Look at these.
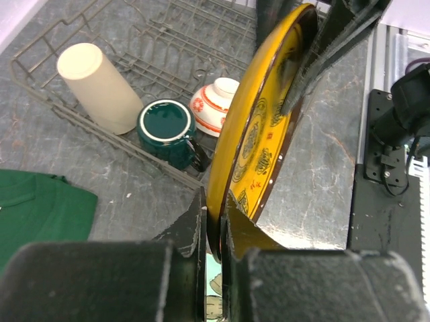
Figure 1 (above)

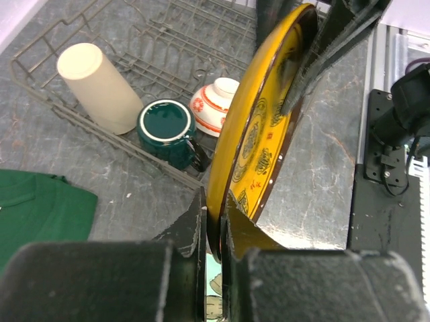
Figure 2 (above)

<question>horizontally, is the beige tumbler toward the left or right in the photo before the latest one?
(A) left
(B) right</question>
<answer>(A) left</answer>
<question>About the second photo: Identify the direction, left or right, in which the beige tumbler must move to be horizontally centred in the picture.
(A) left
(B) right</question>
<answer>(B) right</answer>
